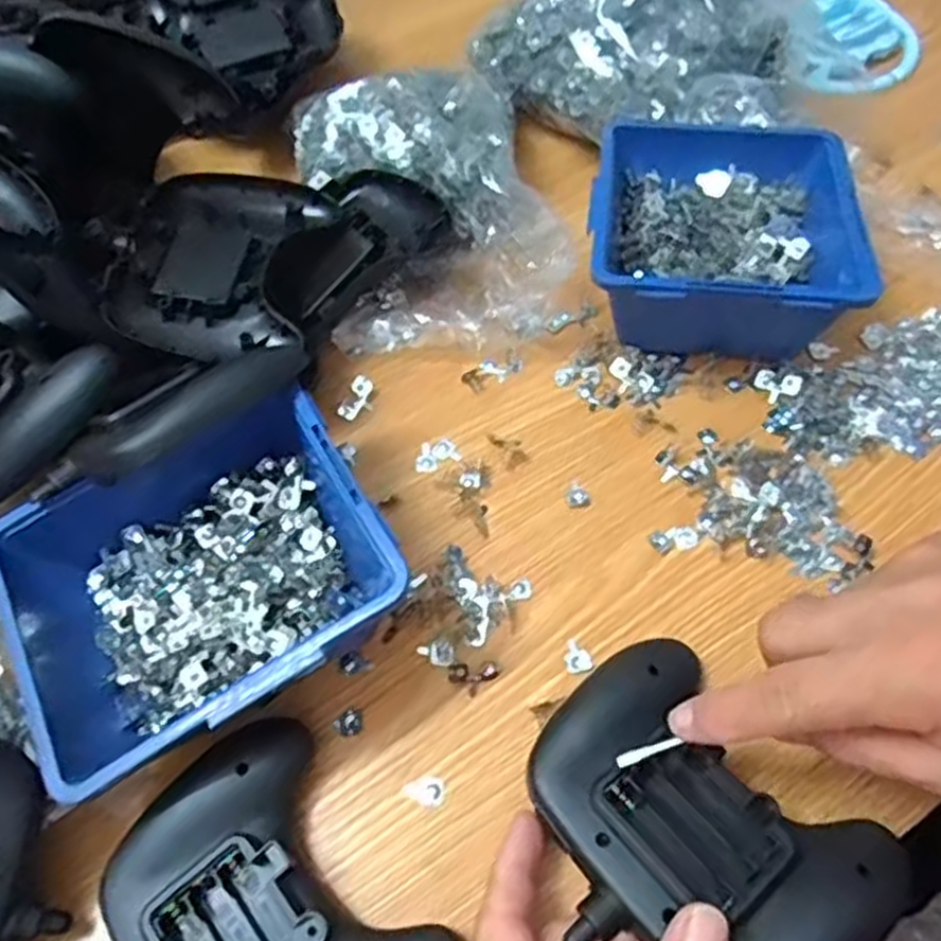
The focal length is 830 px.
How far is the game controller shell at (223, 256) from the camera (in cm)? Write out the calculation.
Edges: (134, 220), (335, 220)
Actual span ~ 9.6 cm
Span in the image = 335 - 134 = 201 px
Distance from the camera = focal length * actual span / span in the image = 830 * 9.6 / 201 = 39.6 cm
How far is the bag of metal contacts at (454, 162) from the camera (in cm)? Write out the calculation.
Edges: (432, 69), (432, 346)
Actual span ~ 14.6 cm
Span in the image = 346 - 69 = 277 px
Distance from the camera = focal length * actual span / span in the image = 830 * 14.6 / 277 = 43.7 cm
